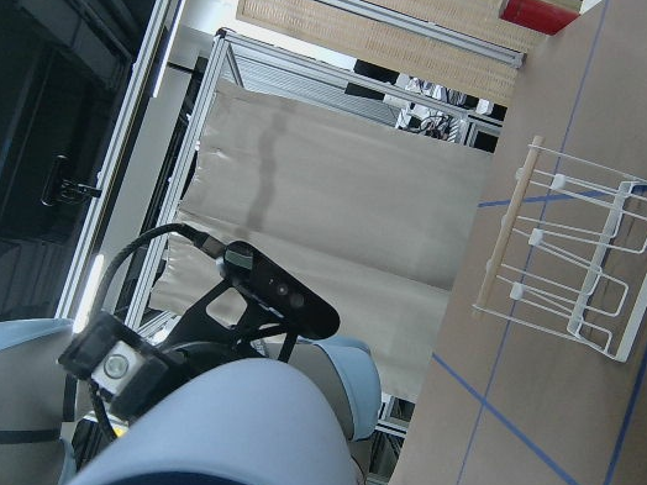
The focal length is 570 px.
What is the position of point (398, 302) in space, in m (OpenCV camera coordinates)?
(0.263, 0.213, 2.025)

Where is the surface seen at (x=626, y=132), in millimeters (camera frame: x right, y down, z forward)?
(459, -167, 869)

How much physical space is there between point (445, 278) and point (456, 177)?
366 mm

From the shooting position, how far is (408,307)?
2.026m

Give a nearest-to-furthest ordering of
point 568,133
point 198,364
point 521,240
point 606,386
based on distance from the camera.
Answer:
point 198,364
point 606,386
point 568,133
point 521,240

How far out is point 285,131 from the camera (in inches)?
81.30

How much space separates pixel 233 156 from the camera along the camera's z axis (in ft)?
6.754

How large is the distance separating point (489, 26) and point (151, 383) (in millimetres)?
1833

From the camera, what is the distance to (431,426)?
133.9cm

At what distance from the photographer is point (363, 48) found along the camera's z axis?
1944mm

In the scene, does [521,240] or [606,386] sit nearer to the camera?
[606,386]

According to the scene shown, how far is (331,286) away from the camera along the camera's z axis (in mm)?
2024

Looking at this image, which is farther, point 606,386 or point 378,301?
point 378,301

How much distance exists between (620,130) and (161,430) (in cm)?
93.1

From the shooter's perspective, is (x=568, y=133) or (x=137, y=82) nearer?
(x=568, y=133)

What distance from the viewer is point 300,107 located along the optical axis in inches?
81.49

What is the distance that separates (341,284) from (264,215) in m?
0.370

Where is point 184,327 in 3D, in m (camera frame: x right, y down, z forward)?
(-0.101, 0.062, 0.413)

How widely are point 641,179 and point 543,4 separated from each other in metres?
0.720

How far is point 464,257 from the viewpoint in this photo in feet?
4.800

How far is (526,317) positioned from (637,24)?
522 millimetres

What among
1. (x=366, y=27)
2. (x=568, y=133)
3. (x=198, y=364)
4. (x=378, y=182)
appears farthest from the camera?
(x=378, y=182)

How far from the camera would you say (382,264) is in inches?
80.72
